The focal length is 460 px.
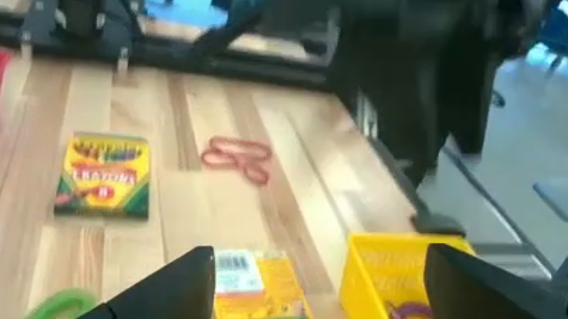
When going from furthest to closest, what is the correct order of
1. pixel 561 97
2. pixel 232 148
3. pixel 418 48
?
1. pixel 561 97
2. pixel 232 148
3. pixel 418 48

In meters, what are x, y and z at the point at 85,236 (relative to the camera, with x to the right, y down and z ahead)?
(-0.150, 0.058, 0.340)

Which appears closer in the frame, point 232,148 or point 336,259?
point 336,259

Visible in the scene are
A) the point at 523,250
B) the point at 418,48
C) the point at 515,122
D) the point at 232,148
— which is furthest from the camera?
the point at 515,122

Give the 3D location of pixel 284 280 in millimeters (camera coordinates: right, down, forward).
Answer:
(1, 93, 346)

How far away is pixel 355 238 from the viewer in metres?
0.34

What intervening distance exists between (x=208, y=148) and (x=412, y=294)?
0.25 meters

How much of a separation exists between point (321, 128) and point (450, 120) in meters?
0.34

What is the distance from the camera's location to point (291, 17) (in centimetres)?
18.9

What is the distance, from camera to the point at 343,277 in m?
0.35

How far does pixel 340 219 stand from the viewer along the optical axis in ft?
1.47

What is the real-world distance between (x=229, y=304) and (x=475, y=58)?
219 mm

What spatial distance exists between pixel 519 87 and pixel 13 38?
4667 millimetres

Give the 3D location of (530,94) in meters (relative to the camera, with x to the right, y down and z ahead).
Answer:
(2.308, -0.602, 4.273)

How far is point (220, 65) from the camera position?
630mm

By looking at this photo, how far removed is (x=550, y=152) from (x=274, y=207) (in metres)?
3.38

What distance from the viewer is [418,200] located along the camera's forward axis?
521 millimetres

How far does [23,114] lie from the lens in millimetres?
443

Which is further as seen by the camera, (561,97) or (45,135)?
(561,97)

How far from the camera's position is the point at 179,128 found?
0.50 meters

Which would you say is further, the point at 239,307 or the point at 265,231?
the point at 265,231

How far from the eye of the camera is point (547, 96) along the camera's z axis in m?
4.44

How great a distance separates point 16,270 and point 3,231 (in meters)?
0.04
